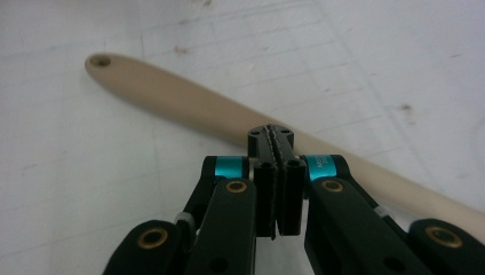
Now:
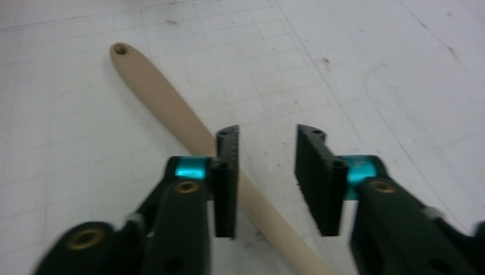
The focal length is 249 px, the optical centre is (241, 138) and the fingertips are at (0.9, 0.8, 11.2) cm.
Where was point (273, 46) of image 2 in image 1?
[326, 85]
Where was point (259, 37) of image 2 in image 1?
[303, 70]
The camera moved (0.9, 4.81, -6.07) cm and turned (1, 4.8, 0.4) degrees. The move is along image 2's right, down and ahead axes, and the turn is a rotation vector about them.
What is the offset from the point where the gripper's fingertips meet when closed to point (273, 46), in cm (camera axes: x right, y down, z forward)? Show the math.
Match in image 1: (326, 85)
Lens distortion: small
Corrected for the turn = (326, 85) rotated by (-1, -4.8, -0.4) degrees = (303, 90)
Disparity in y = 90 - 46 = 44 px
Pixels from centre = 90 - 138 = -48 px
Depth = (focal length * move down - pixels from centre * move ahead) / disparity = (249 * 4.81 - (-48) * (-6.07)) / 44 = (1197.69 - 291.36) / 44 = 906.33 / 44 = 20.6 cm
Right of the camera = (x - centre x) * depth / focal length = (273 - 241) * 20.6 / 249 = 2.6 cm
Down from the camera = (y - centre y) * depth / focal length = (46 - 138) * 20.6 / 249 = -7.6 cm
Offset = (right, down, depth) - fingertips = (2.6, -7.6, 20.6) - (0.9, 0.8, 11.2) = (1.7, -8.4, 9.4) cm
Would closing now pinch that exact spot? no
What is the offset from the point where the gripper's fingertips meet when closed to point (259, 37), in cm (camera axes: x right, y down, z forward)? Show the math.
Match in image 1: (303, 70)
Lens distortion: small
Corrected for the turn = (303, 70) rotated by (-1, -4.8, -0.4) degrees = (281, 75)
Disparity in y = 75 - 37 = 38 px
Pixels from centre = 75 - 138 = -63 px
Depth = (focal length * move down - pixels from centre * move ahead) / disparity = (249 * 4.81 - (-63) * (-6.07)) / 38 = (1197.69 - 382.41) / 38 = 815.28 / 38 = 21.5 cm
Right of the camera = (x - centre x) * depth / focal length = (259 - 241) * 21.5 / 249 = 1.6 cm
Down from the camera = (y - centre y) * depth / focal length = (37 - 138) * 21.5 / 249 = -8.7 cm
Offset = (right, down, depth) - fingertips = (1.6, -8.7, 21.5) - (0.9, 0.8, 11.2) = (0.7, -9.5, 10.3) cm
Would closing now pinch that exact spot? no
